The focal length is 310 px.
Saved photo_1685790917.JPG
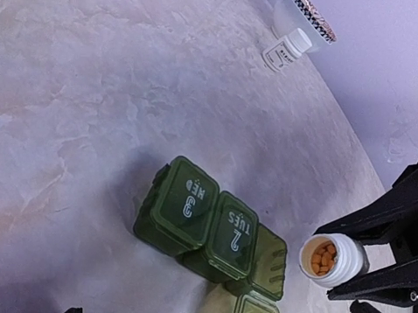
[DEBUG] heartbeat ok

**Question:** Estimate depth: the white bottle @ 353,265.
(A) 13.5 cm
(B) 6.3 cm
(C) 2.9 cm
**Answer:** A

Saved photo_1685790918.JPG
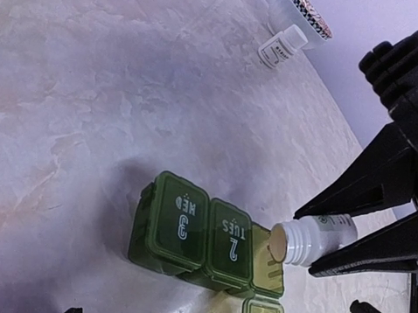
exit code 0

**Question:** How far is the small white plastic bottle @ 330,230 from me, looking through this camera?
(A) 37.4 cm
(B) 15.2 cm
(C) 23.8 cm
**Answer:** B

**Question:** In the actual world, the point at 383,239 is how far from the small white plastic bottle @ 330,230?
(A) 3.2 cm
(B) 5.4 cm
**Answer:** A

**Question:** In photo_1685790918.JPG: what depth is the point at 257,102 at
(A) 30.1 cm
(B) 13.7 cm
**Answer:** A

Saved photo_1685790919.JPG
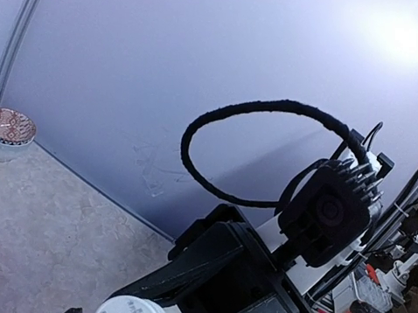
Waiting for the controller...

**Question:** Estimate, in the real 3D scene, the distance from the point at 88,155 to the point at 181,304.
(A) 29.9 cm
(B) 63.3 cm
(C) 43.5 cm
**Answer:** B

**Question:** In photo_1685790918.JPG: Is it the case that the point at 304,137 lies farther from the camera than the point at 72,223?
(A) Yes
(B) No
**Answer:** A

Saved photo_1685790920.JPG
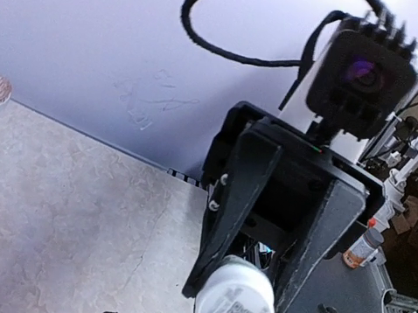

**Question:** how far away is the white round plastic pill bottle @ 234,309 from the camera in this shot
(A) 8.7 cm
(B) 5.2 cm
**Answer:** A

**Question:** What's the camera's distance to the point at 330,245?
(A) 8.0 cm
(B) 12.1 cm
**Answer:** B

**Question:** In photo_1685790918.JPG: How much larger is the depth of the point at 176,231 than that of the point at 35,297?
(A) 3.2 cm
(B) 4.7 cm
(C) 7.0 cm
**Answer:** A

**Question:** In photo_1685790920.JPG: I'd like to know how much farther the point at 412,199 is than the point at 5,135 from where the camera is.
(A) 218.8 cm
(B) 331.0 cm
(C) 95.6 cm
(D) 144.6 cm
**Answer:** A

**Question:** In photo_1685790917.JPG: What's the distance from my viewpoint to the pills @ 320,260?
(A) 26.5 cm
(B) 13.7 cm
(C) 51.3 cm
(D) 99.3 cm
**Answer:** B

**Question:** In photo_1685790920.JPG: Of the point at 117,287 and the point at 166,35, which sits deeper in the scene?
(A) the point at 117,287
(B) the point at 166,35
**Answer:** B

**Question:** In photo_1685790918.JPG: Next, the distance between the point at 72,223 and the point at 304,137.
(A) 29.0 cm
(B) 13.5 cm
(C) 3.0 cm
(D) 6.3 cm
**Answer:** A

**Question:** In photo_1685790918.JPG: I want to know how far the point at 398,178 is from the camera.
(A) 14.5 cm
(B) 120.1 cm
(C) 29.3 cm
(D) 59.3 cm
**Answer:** A

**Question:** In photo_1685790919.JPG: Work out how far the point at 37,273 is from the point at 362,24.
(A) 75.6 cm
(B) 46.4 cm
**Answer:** A

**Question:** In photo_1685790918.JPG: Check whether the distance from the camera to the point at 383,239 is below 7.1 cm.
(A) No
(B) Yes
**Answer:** A

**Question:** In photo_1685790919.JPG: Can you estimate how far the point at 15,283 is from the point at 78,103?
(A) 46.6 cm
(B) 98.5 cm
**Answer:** A

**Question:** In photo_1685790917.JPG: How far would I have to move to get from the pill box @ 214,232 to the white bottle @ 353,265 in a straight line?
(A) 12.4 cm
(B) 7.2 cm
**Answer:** B

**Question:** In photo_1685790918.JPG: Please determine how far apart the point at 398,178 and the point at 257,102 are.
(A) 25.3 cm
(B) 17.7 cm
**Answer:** B

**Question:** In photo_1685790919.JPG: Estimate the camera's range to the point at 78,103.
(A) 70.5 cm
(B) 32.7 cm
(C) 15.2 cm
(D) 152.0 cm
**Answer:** A

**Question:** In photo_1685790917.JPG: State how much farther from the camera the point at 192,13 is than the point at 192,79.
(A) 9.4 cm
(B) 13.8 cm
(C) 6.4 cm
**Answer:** C

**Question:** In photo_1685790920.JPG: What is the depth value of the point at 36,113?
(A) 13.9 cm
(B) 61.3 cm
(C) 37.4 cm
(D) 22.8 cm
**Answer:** B

